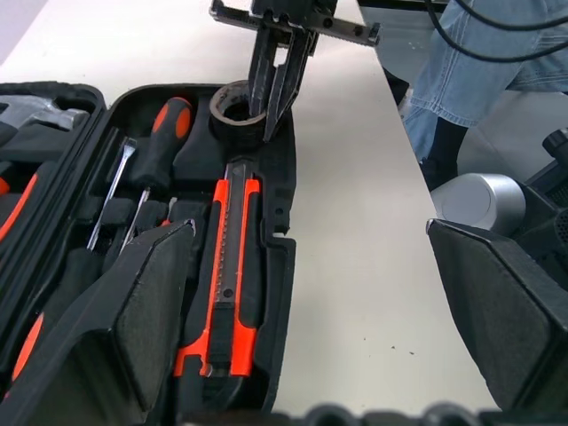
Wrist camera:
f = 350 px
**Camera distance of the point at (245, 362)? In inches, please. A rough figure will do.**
6

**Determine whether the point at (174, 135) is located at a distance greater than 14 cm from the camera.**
yep

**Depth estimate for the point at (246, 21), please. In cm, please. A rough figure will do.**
22

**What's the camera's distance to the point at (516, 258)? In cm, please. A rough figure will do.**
7

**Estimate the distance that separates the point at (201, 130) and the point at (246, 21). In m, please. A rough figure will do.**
0.08

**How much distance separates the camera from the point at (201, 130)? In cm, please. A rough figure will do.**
25

